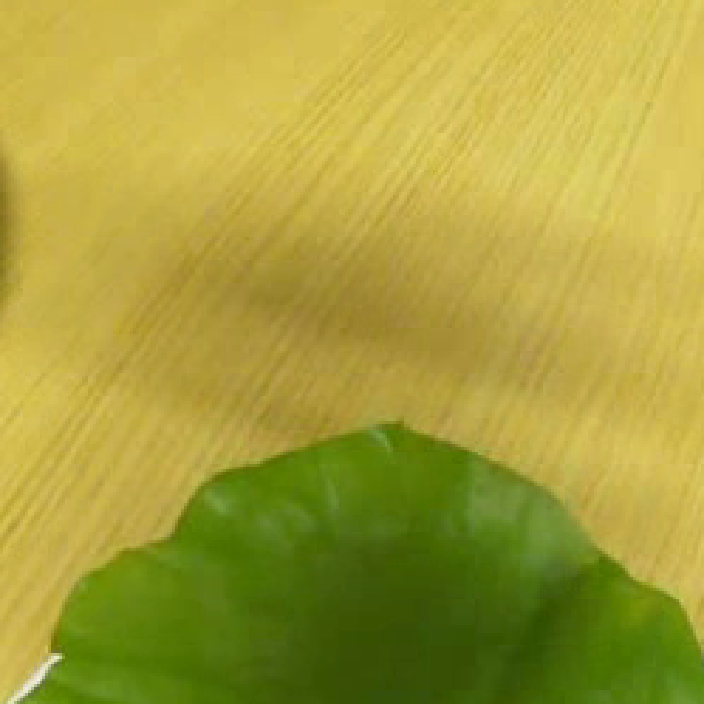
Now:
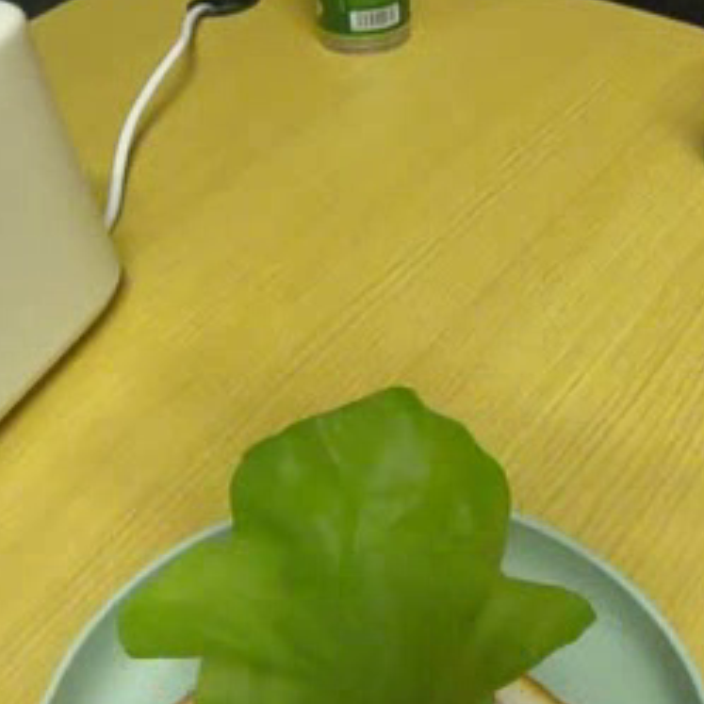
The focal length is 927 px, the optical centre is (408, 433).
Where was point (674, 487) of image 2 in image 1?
[74, 42]
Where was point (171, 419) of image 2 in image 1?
out of view
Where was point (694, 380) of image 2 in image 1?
out of view
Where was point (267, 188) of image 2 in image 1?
out of view
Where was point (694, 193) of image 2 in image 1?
out of view
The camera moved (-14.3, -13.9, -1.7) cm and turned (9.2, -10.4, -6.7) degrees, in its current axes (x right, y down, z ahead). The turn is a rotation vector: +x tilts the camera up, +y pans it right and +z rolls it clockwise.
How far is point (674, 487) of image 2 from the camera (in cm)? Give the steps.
In image 1: (74, 42)
Lens distortion: too large to triangulate
Depth by eye ≈ 33.3 cm
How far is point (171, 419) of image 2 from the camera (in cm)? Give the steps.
In image 1: out of view, so can't triangulate
Depth by eye ≈ 36.4 cm
